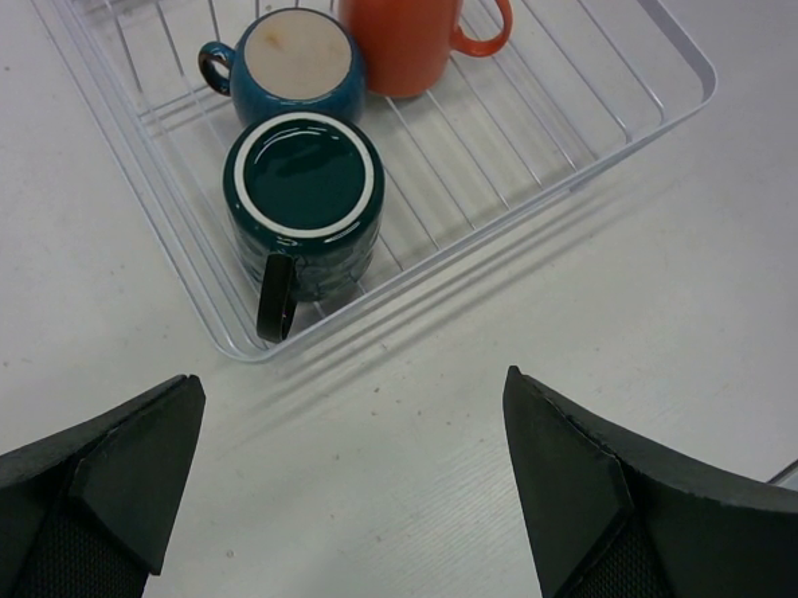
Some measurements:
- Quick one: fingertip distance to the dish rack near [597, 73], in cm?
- The fingertips are 39.5 cm from the dish rack near [597, 73].
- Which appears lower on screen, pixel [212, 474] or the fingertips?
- Pixel [212, 474] is lower in the shot.
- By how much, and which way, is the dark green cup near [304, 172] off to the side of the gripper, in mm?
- 27 mm left, more or less.
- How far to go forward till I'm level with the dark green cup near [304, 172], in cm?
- I'd say 15.0 cm.
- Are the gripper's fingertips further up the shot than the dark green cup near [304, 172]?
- No.
